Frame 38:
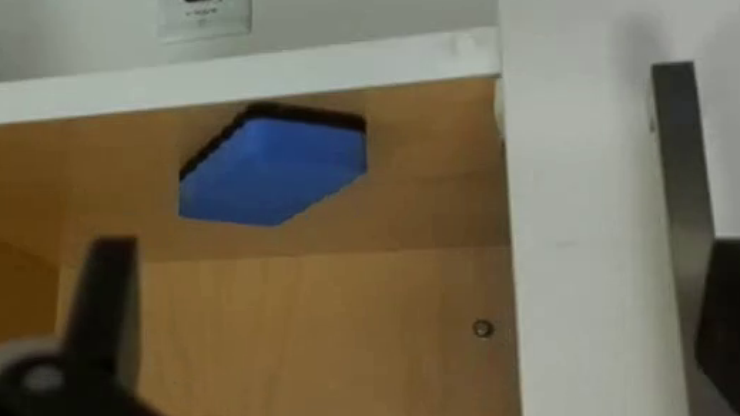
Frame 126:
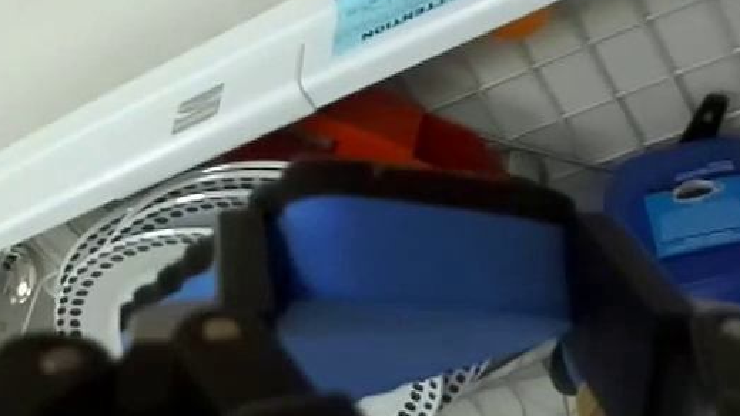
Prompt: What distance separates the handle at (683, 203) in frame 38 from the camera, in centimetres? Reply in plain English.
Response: The handle at (683, 203) in frame 38 appears at a camera distance of 31 centimeters.

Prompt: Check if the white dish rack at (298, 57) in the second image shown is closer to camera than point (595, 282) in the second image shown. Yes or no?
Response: No

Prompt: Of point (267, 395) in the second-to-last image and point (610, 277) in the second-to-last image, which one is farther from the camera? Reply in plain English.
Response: Depth comparison of point (610, 277) in the second-to-last image and point (267, 395) in the second-to-last image: the farther is point (267, 395) in the second-to-last image.

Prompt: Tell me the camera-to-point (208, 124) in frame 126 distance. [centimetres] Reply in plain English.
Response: Along the camera's viewing axis, point (208, 124) in frame 126 is 54 centimeters out.

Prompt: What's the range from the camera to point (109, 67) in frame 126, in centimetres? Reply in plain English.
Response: Relative to the camera, point (109, 67) in frame 126 sits at a depth of 67 centimeters.

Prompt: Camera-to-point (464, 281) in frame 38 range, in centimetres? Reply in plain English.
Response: The range from the camera to point (464, 281) in frame 38 is 65 centimeters.

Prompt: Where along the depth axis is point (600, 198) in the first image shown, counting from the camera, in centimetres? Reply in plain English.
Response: Point (600, 198) in the first image shown appears at a camera distance of 35 centimeters.

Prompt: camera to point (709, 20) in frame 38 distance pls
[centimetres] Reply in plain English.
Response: The camera sees point (709, 20) in frame 38 at a depth of 35 centimeters.

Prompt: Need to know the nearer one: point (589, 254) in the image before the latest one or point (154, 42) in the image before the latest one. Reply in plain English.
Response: Looking at point (589, 254) in the image before the latest one and point (154, 42) in the image before the latest one, what sits nearer the lens is point (589, 254) in the image before the latest one.

